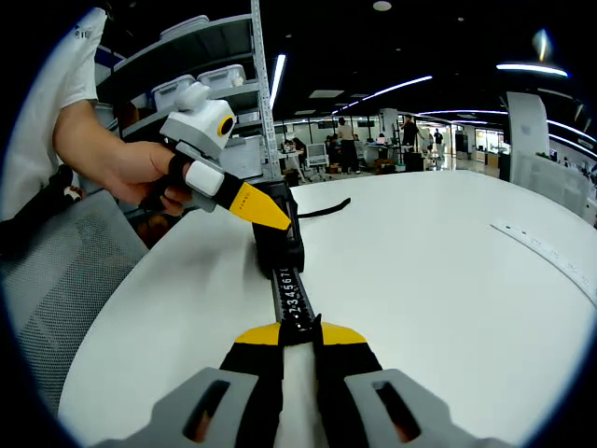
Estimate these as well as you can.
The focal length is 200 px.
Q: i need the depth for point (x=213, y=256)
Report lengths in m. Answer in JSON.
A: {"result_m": 0.244}
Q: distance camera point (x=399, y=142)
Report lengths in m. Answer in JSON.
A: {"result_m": 4.041}
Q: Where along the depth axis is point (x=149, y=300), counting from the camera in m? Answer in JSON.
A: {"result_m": 0.162}
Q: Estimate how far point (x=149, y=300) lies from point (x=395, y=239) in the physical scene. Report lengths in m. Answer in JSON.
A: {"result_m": 0.295}
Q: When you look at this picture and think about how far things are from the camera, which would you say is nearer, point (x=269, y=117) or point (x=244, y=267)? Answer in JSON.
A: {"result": "point (x=244, y=267)"}
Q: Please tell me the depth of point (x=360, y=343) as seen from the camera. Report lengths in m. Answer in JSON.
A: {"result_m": 0.078}
